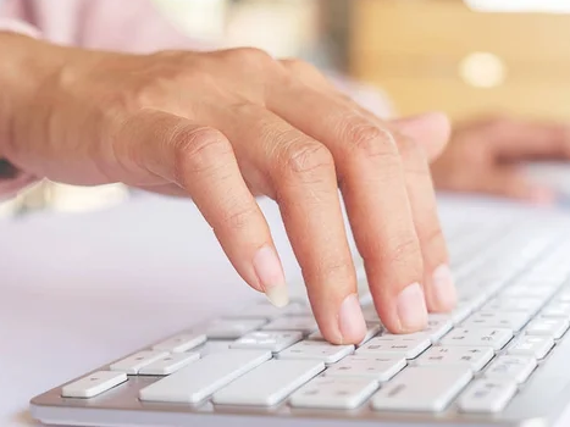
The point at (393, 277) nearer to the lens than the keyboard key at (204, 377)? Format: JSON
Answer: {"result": false}
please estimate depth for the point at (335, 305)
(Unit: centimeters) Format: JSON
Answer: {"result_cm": 48.1}
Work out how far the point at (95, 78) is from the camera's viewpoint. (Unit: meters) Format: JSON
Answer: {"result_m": 0.557}
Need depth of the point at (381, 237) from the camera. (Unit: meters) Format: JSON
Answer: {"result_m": 0.510}
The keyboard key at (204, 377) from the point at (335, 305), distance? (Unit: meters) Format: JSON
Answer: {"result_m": 0.059}
